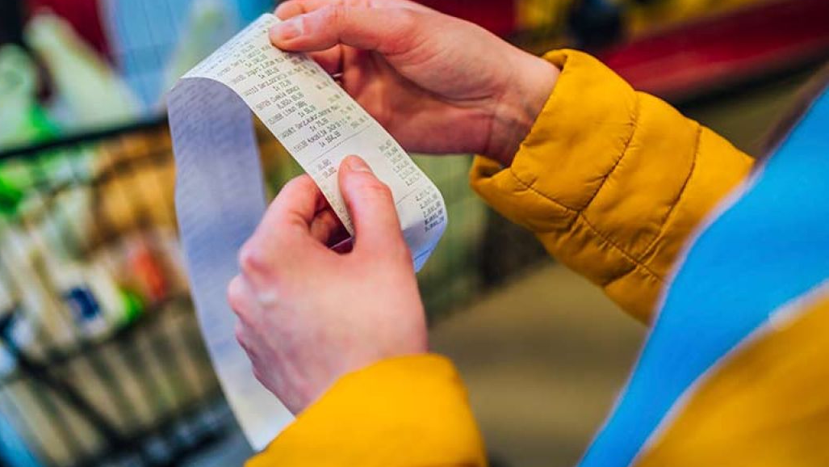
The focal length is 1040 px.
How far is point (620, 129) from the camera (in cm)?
58.3
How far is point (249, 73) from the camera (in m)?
0.54
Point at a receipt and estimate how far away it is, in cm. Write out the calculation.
Pixel: (240, 185)
Opposite edges: (252, 444), (275, 18)
Span in pixels = √((275 - 252)² + (444 - 18)²) = 427 px
Actual span ≈ 23.0 cm
Distance from the camera = focal length · actual span / span in pixels = 1040 · 23.0 / 427 = 56.0 cm
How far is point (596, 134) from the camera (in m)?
0.58
